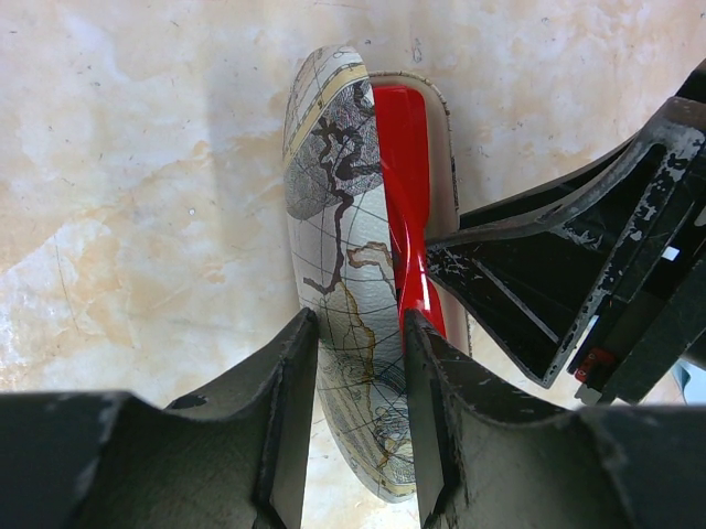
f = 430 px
Operator: the camera and the spot at pixel (481, 198) less than 30 cm apart? True or false?
Robot: True
Operator: the camera and the spot at pixel (230, 53) less than 43 cm apart? True or false?
Robot: True
Operator: the camera and the spot at pixel (551, 164) less than 40 cm apart? True or false?
Robot: True
Operator: the camera and the spot at pixel (232, 76) less than 7.7 cm apart? True or false?
Robot: False
Operator: the camera and the spot at pixel (524, 56) less than 10 cm apart? True or false?
Robot: False
Operator: the camera and the spot at pixel (495, 233) less than 30 cm apart? True or false?
Robot: True
Operator: Let me know the depth of the spot at pixel (427, 47). Round it. Tell me briefly.
Robot: I'd say 20 cm.
